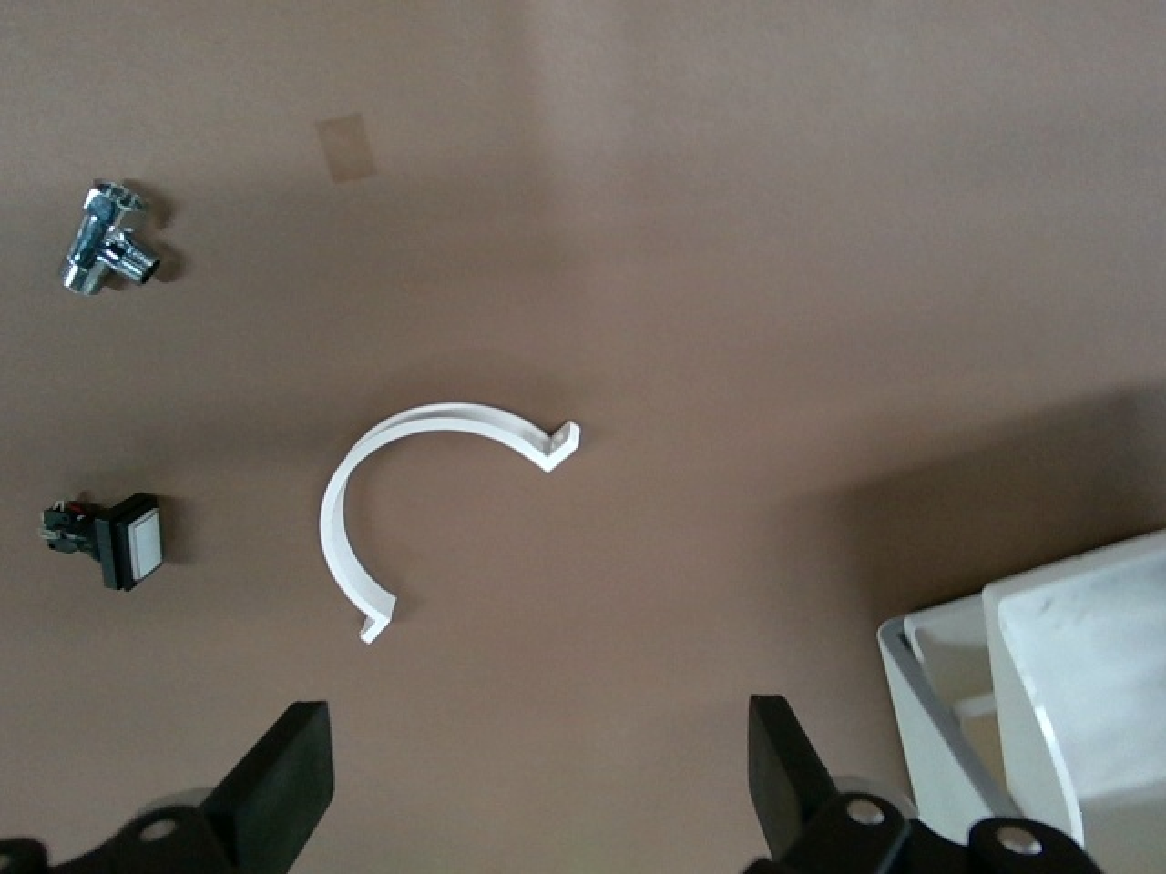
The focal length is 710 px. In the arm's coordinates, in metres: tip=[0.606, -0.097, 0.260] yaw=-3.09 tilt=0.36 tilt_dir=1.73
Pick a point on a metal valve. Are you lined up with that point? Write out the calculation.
Metal valve: pixel (110, 243)
Going straight down, the gripper lands at: (548, 352)
Gap right in the picture ~ -0.219 m
Gap up in the picture ~ 0.071 m
Picture right, in the arm's axes = (cos(yaw), sin(yaw)) = (cos(-3.09), sin(-3.09)) = (-0.999, -0.052)
Picture up, in the arm's axes = (-sin(yaw), cos(yaw)) = (0.052, -0.999)
Move = gap right * picture right + gap up * picture up = -0.219 * (-0.999, -0.052) + 0.071 * (0.052, -0.999) = (0.222, -0.060) m
Goal = tip + move = (0.606, -0.097) + (0.222, -0.060) = (0.828, -0.157) m
Distance to move = sqrt(0.222**2 + (-0.060)**2) = 0.230 m
Lined up (within 0.02 m)? 0.230 >= 0.02, so no
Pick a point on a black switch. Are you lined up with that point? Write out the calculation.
Black switch: pixel (115, 539)
Going straight down, the gripper lands at: (548, 352)
Gap right in the picture ~ -0.256 m
Gap up in the picture ~ -0.093 m
Picture right, in the arm's axes = (cos(yaw), sin(yaw)) = (cos(-3.09), sin(-3.09)) = (-0.999, -0.052)
Picture up, in the arm's axes = (-sin(yaw), cos(yaw)) = (0.052, -0.999)
Move = gap right * picture right + gap up * picture up = -0.256 * (-0.999, -0.052) + (-0.093) * (0.052, -0.999) = (0.251, 0.106) m
Goal = tip + move = (0.606, -0.097) + (0.251, 0.106) = (0.857, 0.009) m
Distance to move = sqrt(0.251**2 + 0.106**2) = 0.272 m
Lined up (within 0.02 m)? 0.272 >= 0.02, so no
